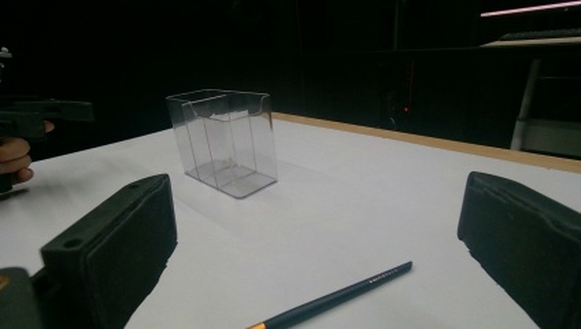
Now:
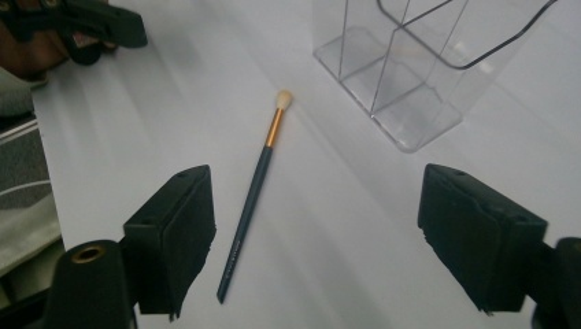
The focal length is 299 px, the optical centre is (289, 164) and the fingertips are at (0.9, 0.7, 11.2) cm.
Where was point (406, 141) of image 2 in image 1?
[238, 194]
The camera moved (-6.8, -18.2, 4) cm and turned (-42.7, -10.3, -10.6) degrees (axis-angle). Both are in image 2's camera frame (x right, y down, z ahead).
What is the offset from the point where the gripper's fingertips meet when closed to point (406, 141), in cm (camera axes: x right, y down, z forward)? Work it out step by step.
Same point in image 1: (238, 194)
Lens distortion: small
Corrected for the turn = (238, 194) rotated by (42.7, 10.3, 10.6) degrees = (308, -66)
Disparity in y = -66 - 141 = -207 px
Pixels from centre = -66 - 164 = -230 px
Depth = (focal length · move down - pixels from centre · move ahead) / disparity = (299 · (-18.2) - (-230) · 4) / (-207) = (-5441.8 - (-920)) / (-207) = -4521.8 / (-207) = 21.8 cm
Right of the camera = (x - centre x) · depth / focal length = (406 - 289) · 21.8 / 299 = 8.5 cm
Down from the camera = (y - centre y) · depth / focal length = (141 - 164) · 21.8 / 299 = -1.7 cm
From the fingertips = (right, down, depth) - fingertips = (8.5, -1.7, 21.8) - (0.9, 0.7, 11.2) = (7.6, -2.4, 10.6) cm
Between the fingers? no
